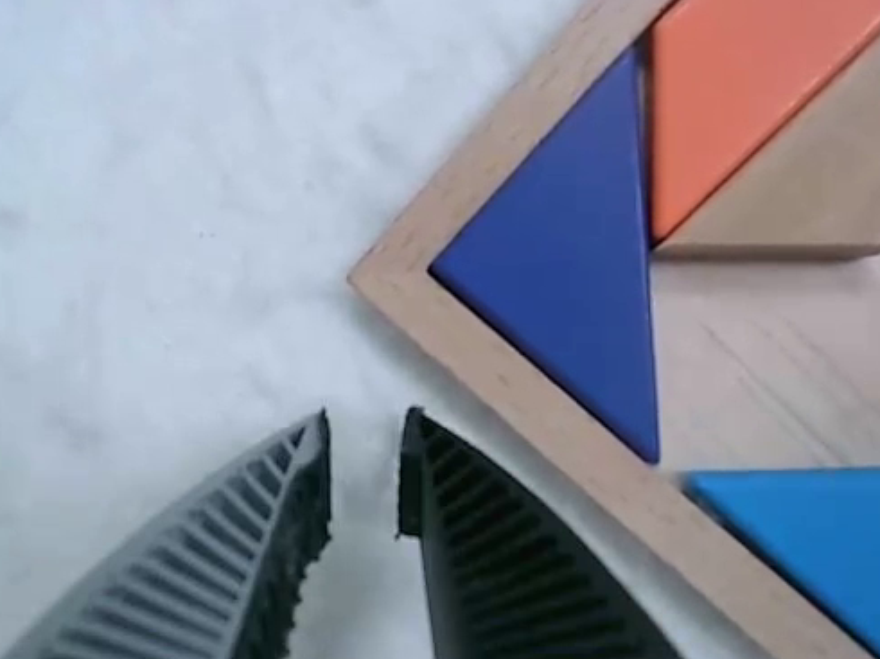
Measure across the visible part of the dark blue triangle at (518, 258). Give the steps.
Actual span ≈ 3.4 cm
Edge pixels: (433, 262), (648, 253)
Apparent span = √((648 - 433)² + (262 - 253)²) = 215 px
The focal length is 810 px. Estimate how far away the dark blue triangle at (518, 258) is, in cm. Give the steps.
Distance from the camera = focal length × actual span / apparent span = 810 × 3.4 / 215 = 12.8 cm
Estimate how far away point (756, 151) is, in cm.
12.4
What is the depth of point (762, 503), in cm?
12.3
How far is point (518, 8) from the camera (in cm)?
13.9
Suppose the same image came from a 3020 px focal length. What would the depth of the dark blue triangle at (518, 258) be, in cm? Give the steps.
Distance from the camera = focal length × actual span / apparent span = 3020 × 3.4 / 215 = 47.8 cm
